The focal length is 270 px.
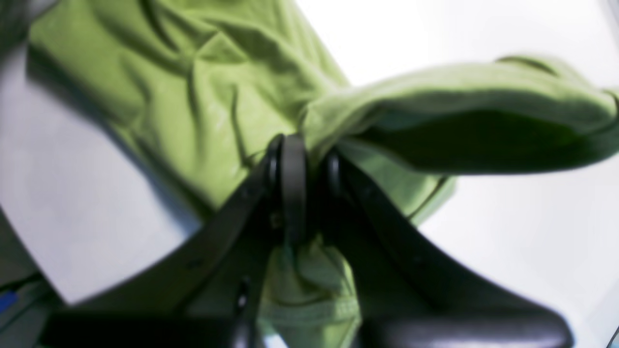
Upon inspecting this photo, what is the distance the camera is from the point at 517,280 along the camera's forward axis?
10.38 inches

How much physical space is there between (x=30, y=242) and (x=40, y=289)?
0.033m

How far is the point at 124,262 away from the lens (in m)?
0.187

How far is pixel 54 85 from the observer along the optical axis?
0.173 m

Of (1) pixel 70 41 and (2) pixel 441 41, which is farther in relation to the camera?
(2) pixel 441 41

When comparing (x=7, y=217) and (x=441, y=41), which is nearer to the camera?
(x=7, y=217)

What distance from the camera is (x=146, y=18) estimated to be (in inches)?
6.89

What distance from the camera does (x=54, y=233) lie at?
0.178 m

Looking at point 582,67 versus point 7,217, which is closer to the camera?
point 7,217

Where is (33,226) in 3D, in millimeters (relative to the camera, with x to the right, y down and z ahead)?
(-186, 35, 175)

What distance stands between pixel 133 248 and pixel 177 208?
1.61 inches

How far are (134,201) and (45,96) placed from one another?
88mm

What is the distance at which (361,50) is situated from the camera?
0.221 metres

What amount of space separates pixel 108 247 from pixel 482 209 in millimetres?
313

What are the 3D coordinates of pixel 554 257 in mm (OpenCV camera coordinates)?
(257, 88, 275)

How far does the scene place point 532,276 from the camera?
0.881ft

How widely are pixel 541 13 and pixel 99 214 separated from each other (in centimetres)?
43.9

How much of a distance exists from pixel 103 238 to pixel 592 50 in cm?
50.6

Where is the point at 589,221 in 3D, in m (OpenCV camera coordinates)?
(0.307, 0.052, 0.286)

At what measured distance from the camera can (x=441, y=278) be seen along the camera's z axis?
0.053 m

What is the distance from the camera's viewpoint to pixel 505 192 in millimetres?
256
